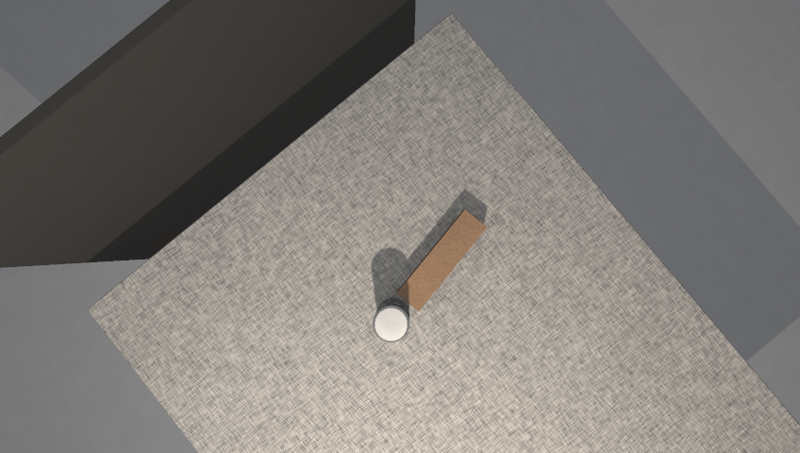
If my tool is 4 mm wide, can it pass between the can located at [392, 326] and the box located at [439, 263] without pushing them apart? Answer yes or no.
Yes.
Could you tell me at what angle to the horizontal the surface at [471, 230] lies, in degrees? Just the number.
0
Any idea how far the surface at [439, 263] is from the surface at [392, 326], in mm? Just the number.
158
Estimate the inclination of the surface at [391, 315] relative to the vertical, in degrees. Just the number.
90
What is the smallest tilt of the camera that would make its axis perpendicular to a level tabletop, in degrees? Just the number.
2
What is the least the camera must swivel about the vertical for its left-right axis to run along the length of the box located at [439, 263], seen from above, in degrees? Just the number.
51
